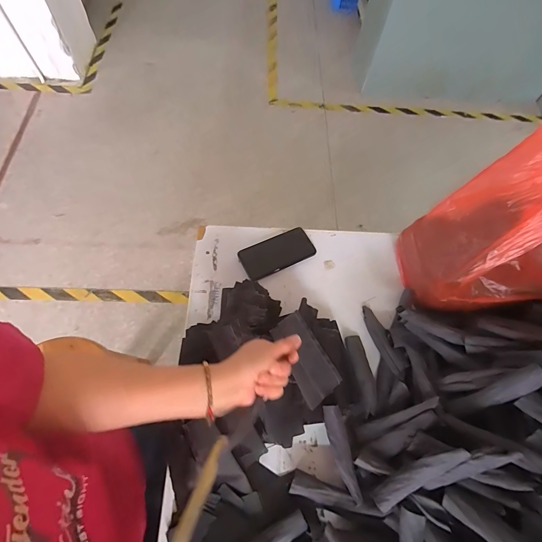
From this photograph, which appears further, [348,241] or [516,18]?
[516,18]

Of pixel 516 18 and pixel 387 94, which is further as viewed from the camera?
pixel 387 94

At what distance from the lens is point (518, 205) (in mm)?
533

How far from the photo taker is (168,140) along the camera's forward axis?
6.342ft

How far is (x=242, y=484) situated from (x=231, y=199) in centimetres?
144.9

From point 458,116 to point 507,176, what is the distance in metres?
2.023

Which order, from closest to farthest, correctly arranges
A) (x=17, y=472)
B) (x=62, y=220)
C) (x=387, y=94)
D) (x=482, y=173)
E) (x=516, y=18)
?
(x=17, y=472)
(x=482, y=173)
(x=62, y=220)
(x=516, y=18)
(x=387, y=94)

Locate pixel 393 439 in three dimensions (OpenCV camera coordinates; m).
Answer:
(0.197, 0.271, 0.523)

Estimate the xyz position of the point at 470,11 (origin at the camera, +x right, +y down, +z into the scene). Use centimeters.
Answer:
(115.7, -150.4, 188.7)

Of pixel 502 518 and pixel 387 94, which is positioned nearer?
pixel 502 518

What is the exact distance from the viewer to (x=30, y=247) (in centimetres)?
155.5

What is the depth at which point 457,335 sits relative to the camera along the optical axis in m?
0.588

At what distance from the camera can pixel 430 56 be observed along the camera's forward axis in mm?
2129

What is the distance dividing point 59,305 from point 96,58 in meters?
1.814

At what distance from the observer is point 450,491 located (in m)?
0.459

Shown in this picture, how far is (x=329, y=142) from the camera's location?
2.057 m

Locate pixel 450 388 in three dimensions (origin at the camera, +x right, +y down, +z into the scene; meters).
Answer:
(0.303, 0.197, 0.548)

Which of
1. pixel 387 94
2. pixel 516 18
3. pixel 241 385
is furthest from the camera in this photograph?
pixel 387 94

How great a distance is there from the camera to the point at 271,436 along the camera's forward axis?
545mm

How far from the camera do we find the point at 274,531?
48.8cm

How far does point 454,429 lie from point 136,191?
1771 mm

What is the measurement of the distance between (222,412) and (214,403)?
0.023 metres

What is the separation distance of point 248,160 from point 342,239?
4.204ft
